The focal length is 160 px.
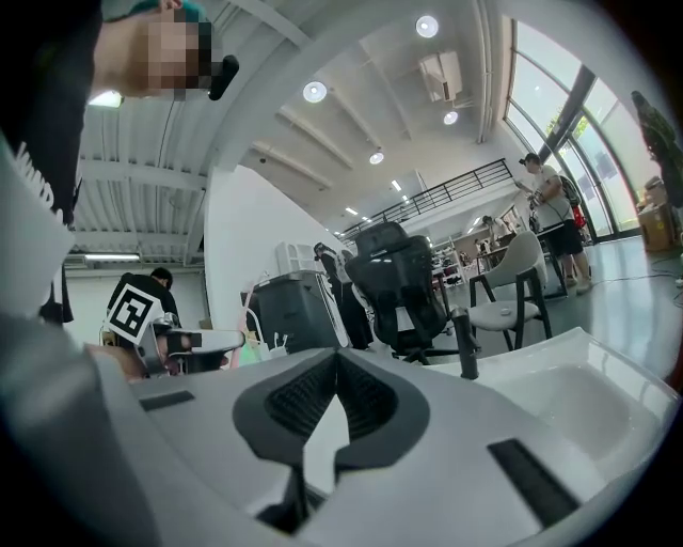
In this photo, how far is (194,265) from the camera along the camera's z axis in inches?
120.69

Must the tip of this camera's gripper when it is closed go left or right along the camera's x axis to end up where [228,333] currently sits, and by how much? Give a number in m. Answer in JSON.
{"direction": "left", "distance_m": 0.157}

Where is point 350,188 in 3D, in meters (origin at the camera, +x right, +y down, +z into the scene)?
(0.429, -3.735, 6.829)

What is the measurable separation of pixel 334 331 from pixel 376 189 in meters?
6.770

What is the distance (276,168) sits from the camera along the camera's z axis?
519.3cm

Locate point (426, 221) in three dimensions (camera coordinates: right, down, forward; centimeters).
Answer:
(295.2, -171.2, 508.5)

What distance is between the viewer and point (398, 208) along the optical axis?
627.9cm

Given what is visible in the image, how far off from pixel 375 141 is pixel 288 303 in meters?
6.433

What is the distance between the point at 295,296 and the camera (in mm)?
1236

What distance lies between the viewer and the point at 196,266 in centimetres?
310.1

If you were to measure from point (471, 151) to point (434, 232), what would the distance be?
3.422 m

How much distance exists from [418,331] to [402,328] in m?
0.098

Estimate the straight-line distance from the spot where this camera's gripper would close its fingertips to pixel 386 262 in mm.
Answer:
822

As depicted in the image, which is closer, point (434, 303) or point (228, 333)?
point (228, 333)

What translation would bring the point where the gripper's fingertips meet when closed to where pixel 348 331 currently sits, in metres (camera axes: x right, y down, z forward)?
(0.095, 0.670, 1.747)

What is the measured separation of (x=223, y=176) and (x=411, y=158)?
6.536 meters

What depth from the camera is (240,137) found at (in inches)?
43.03

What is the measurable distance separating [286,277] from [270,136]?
18.455 feet

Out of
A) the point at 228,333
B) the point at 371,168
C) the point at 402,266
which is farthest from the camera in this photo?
the point at 371,168

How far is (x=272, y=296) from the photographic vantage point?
1.264 metres

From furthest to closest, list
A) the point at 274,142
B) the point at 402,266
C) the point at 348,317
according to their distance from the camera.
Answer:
1. the point at 274,142
2. the point at 348,317
3. the point at 402,266

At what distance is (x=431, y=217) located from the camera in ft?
16.295

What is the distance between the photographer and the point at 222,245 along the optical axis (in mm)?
1218

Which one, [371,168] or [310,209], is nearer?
[371,168]

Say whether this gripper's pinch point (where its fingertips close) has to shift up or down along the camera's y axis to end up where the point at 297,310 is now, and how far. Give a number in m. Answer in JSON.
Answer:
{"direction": "down", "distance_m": 0.252}

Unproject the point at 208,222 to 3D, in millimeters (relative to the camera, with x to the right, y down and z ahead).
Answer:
(-1153, -421, 1143)

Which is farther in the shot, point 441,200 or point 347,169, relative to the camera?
point 347,169
